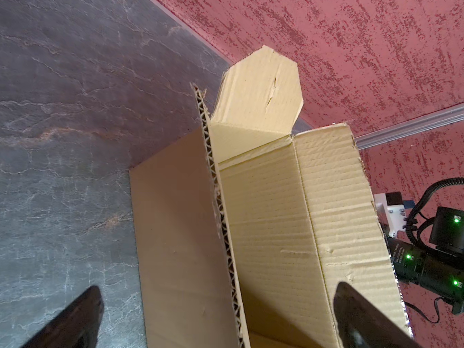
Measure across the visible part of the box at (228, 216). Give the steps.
True span ≈ 26.4 cm
Edges: (135, 227), (372, 201)
Span in pixels = √((372 − 135)² + (227 − 201)²) = 238 px
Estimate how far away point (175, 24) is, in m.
0.426
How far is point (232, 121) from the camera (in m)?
0.201
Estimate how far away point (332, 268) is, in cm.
24.7
